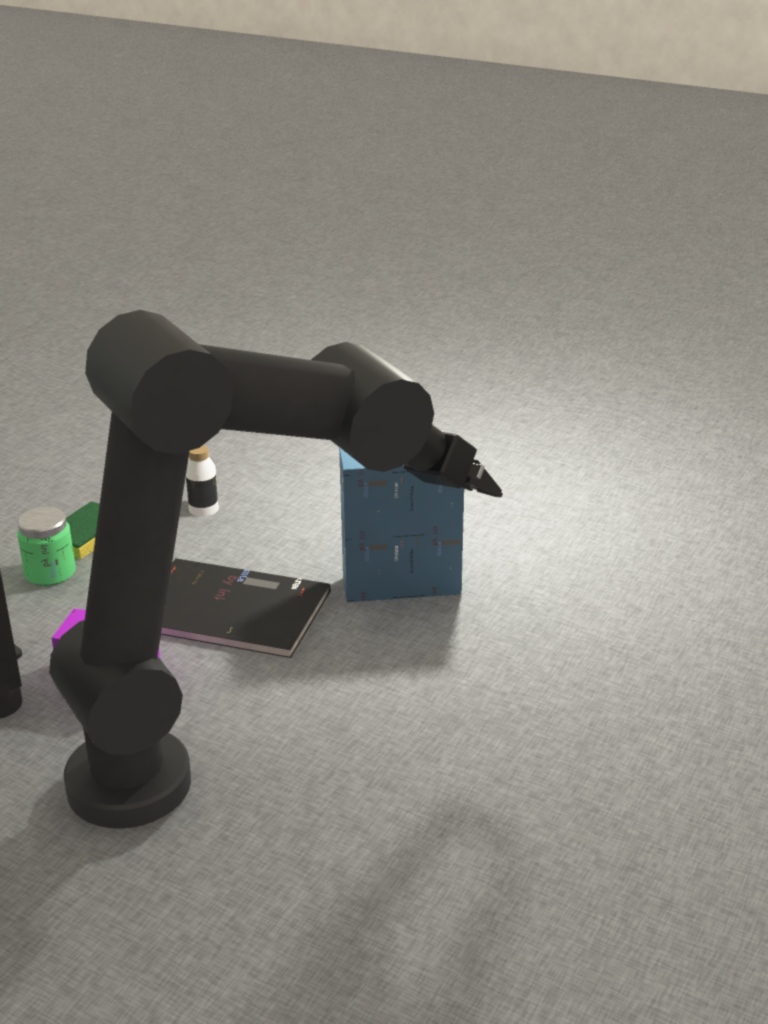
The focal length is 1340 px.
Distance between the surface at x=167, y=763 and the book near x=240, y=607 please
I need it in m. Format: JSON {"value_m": 0.3}
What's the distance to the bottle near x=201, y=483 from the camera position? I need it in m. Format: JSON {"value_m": 2.0}
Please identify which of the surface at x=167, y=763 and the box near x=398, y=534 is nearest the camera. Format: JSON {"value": "surface at x=167, y=763"}
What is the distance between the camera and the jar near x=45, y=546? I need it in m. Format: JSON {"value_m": 1.9}
